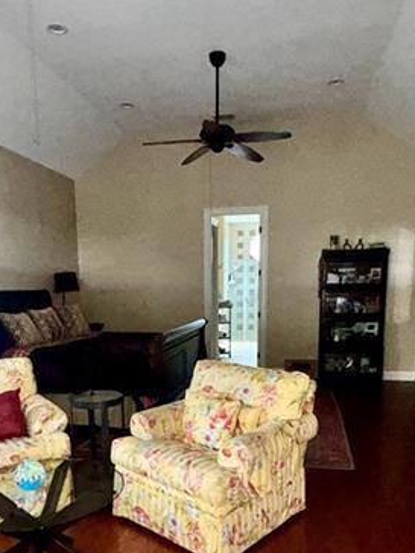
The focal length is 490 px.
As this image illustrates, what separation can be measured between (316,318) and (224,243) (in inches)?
75.8

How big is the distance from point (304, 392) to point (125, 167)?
577 centimetres

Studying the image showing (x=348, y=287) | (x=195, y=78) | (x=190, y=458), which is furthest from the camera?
(x=348, y=287)

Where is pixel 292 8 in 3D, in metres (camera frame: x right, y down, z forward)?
(0.65, -2.02, 4.30)

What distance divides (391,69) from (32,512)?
5219 mm

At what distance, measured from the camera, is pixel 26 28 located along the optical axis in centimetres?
444

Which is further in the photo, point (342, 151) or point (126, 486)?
point (342, 151)

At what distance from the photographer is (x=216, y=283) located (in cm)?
738

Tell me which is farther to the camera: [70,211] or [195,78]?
[70,211]

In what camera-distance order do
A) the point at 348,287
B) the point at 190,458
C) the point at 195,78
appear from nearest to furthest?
the point at 190,458, the point at 195,78, the point at 348,287

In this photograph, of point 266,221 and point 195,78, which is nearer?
point 195,78

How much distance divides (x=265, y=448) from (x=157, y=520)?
711mm

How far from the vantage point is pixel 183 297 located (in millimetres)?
7403

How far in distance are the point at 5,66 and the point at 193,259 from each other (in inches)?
137

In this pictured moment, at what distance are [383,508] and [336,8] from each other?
378 centimetres

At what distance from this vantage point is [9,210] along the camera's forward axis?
5897 millimetres

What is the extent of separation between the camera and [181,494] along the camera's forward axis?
2.25 meters

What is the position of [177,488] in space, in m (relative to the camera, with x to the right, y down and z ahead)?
(-0.15, 1.06, 2.25)

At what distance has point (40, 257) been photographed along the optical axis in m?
6.53

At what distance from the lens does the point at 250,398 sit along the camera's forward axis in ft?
8.68

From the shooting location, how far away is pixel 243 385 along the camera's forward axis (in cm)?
270

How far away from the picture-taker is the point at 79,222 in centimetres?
772

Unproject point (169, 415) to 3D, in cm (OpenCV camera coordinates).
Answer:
(-23, 83, 275)
